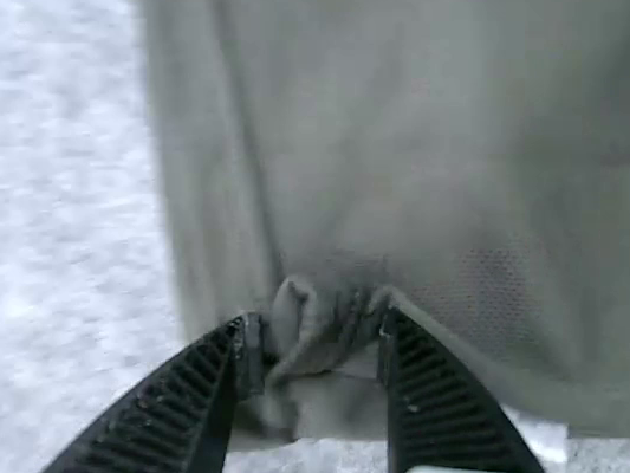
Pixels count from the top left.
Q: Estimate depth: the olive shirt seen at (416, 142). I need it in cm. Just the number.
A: 12.8
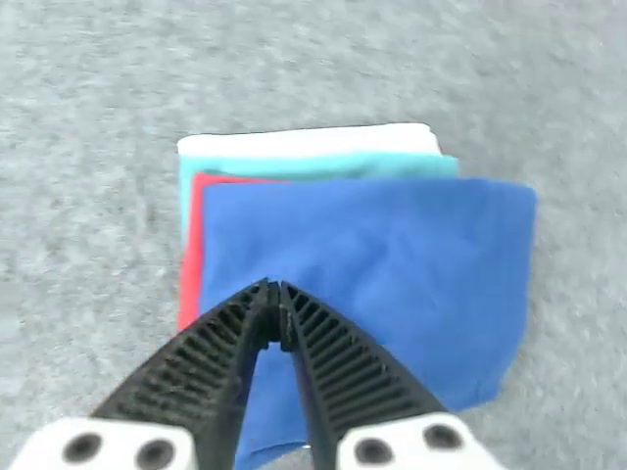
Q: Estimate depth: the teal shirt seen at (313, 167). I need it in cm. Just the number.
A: 28.9
